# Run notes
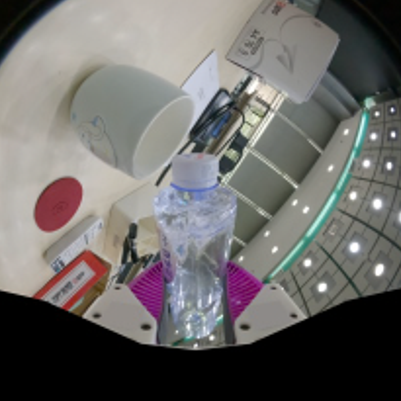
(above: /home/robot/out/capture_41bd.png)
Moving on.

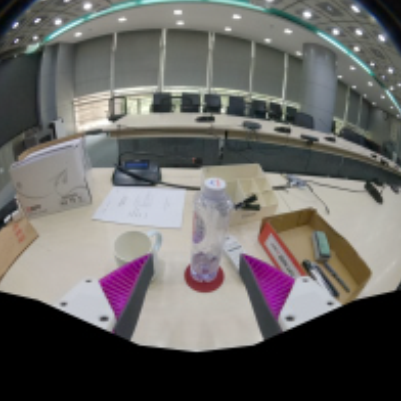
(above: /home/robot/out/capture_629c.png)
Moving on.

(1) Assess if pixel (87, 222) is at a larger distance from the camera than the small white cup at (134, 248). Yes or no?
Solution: Yes
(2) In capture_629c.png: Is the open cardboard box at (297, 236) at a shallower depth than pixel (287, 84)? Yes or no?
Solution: Yes
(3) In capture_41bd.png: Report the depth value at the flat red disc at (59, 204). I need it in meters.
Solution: Approximately 0.17 metres.
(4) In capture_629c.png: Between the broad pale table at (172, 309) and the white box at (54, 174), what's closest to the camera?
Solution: I'd say the broad pale table.
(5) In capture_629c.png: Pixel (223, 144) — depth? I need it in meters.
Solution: Roughly 2.03 metres from the viewpoint.
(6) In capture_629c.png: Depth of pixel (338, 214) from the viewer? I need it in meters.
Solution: 0.61 metres or so.
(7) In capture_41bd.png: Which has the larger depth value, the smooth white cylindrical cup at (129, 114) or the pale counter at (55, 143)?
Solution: Probably the pale counter.
